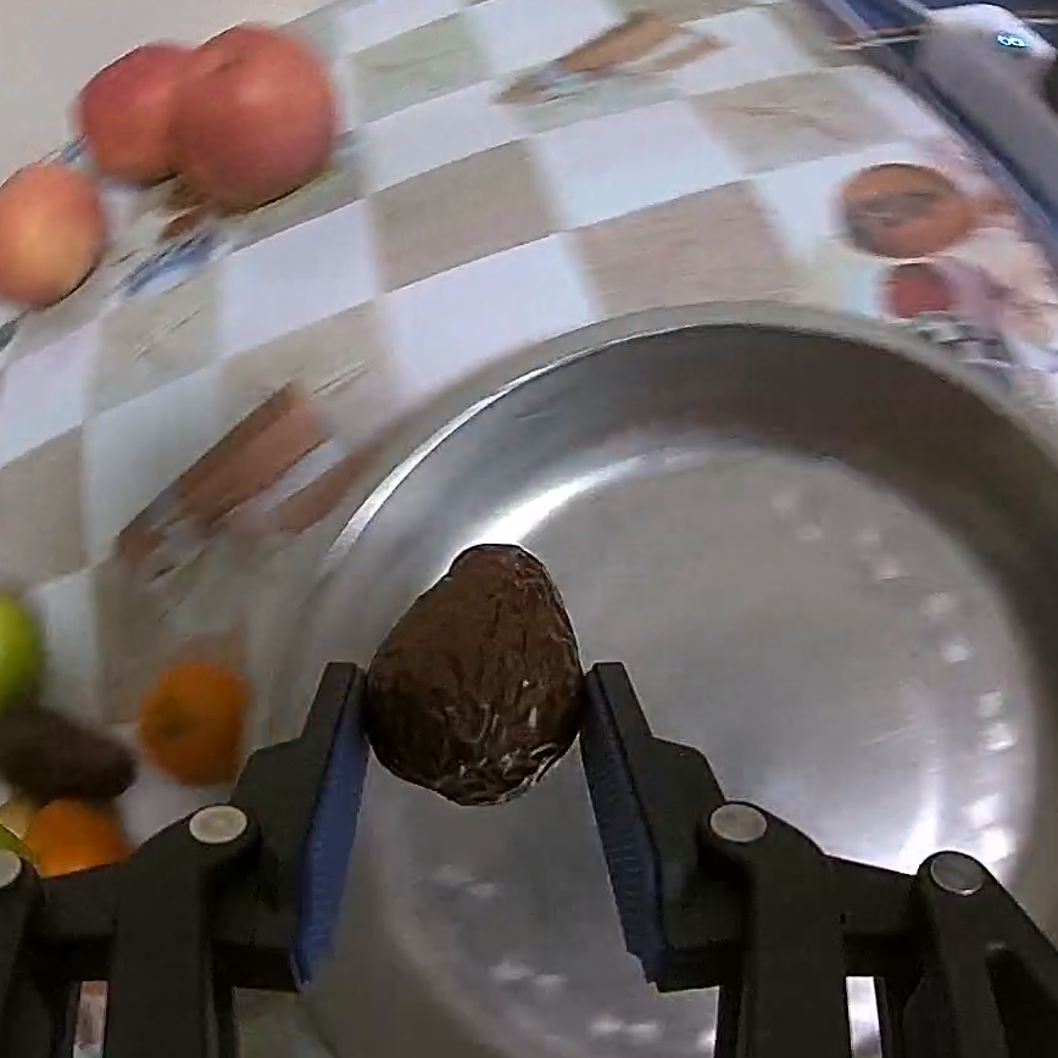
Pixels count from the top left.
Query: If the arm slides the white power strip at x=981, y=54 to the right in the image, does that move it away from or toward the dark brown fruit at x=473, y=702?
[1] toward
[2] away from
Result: [2]
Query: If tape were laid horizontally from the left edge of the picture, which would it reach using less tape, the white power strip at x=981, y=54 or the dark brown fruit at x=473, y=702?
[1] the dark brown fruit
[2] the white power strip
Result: [1]
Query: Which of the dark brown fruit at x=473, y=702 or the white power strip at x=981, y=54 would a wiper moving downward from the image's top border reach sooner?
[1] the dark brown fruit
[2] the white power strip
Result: [2]
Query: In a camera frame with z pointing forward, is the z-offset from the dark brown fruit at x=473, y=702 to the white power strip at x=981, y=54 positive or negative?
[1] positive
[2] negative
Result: [1]
